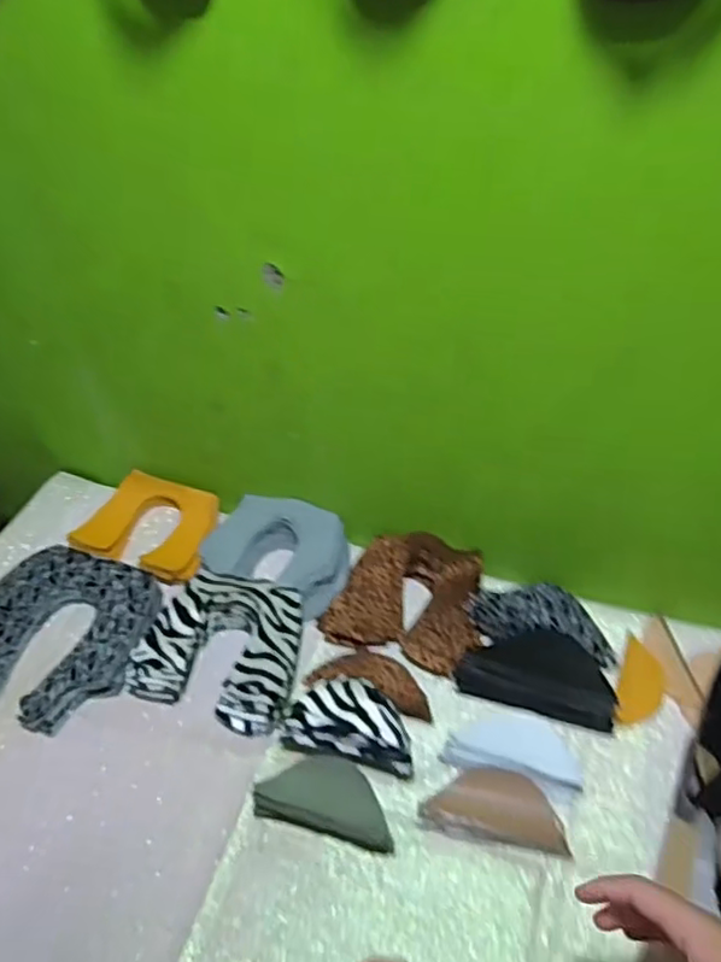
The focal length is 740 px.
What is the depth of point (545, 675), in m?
0.71
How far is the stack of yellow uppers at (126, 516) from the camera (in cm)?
88.6
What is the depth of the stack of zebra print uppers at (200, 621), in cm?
76.4
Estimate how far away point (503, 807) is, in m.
0.64
